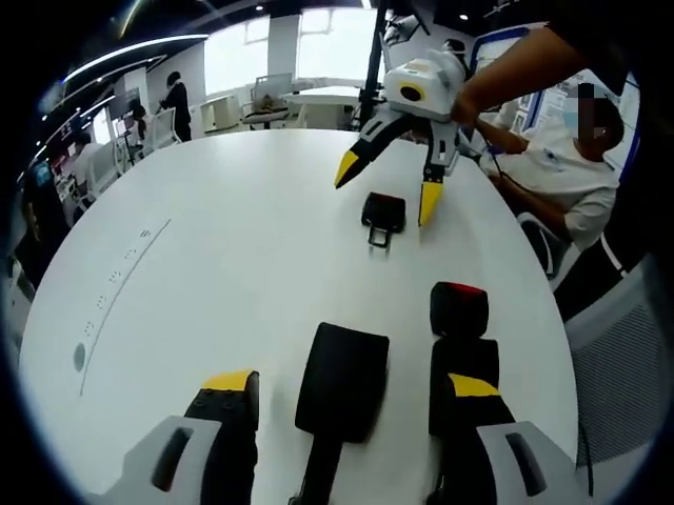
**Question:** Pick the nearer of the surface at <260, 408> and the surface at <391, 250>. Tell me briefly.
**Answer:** The surface at <260, 408>, by the look of it.

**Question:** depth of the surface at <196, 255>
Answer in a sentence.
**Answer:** I'd estimate 21 cm.

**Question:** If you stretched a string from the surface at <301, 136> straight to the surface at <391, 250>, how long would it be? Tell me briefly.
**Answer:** About 47 cm.

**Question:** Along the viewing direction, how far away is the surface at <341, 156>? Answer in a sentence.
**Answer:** It's about 41 cm away.

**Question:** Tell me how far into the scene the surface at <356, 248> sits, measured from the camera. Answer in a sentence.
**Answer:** It's about 24 cm away.

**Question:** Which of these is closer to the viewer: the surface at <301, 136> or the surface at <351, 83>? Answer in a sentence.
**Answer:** The surface at <301, 136> is in front.

